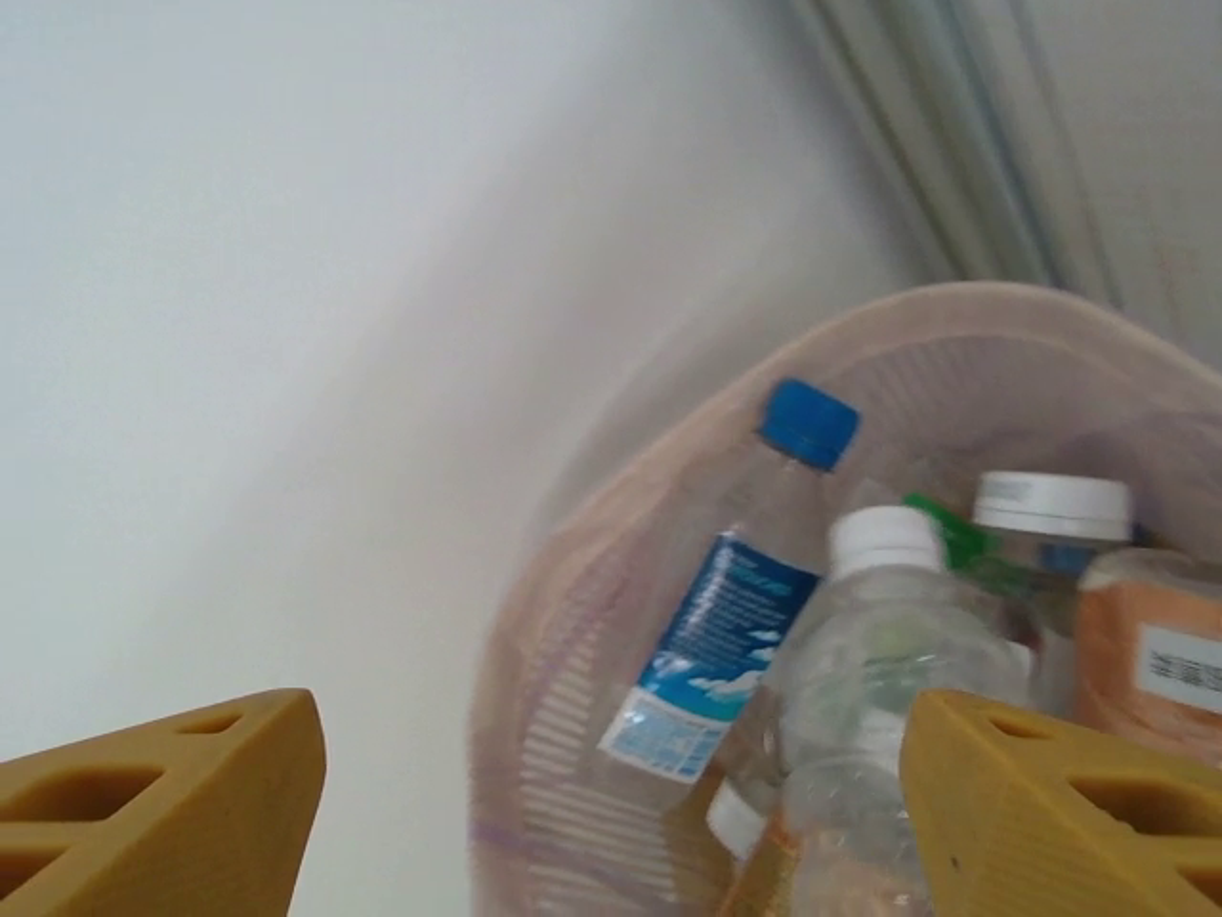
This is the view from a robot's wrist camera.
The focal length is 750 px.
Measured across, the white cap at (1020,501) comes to seventeen millimetres.
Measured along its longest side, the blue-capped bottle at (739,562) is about one hundred sixty-two millimetres.
